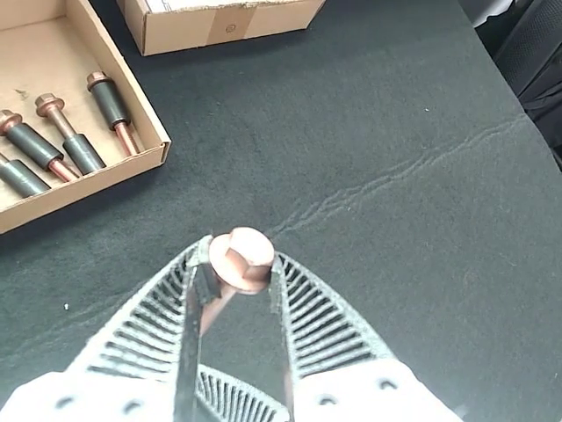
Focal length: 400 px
Question: how far away is point column 309, row 92 from the camera in this shot
Answer: The range from the camera to point column 309, row 92 is 0.381m.

Question: Which has the lower depth value, point column 251, row 111 or point column 55, row 221?
Answer: Comparing point column 251, row 111 and point column 55, row 221, the smaller distance from the camera belongs to point column 55, row 221.

Question: Does point column 414, row 185 appear deeper in the image than point column 134, row 265? True or false?
Answer: True.

Question: Between point column 134, row 265 and point column 251, row 111, what's the distance?
Answer: The direct distance between point column 134, row 265 and point column 251, row 111 works out to 0.163m.

Question: What's the depth of point column 219, row 51 in this frame?
Answer: From where the picture was taken, point column 219, row 51 is about 0.355m away.

Question: Between point column 309, row 92 and point column 436, row 347, what's the distance?
Answer: Between point column 309, row 92 and point column 436, row 347, the distance is 0.257m.

Question: Give me the depth of point column 436, row 347.
Answer: The depth of point column 436, row 347 is 0.350m.

